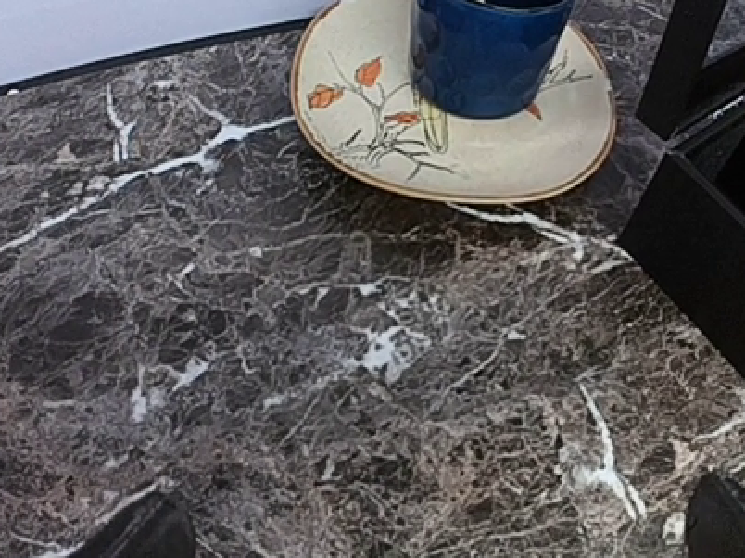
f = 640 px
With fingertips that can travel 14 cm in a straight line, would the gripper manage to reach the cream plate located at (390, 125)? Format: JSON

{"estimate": false}

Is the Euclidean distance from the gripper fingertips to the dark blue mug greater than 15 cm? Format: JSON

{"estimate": true}

